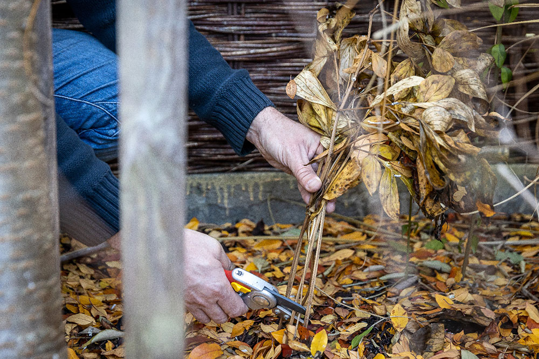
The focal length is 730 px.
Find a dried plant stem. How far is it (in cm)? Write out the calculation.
Location: (315, 265)
Endpoints: (305, 325), (324, 202)
Span in pixels = √((324 - 305)² + (325 - 202)²) = 124 px
Physical span ≈ 18.1 cm
Distance = focal length · physical span / span in pixels = 730 · 18.1 / 124 = 106.6 cm
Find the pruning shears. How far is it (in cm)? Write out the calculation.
Location: (261, 294)
Endpoints: (225, 273), (303, 314)
Span in pixels = √((303 - 225)² + (314 - 273)²) = 88 px
Physical span ≈ 13.1 cm
Distance = focal length · physical span / span in pixels = 730 · 13.1 / 88 = 108.7 cm
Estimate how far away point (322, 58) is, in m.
1.122
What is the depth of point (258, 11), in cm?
150.2
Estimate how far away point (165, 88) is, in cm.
71.1
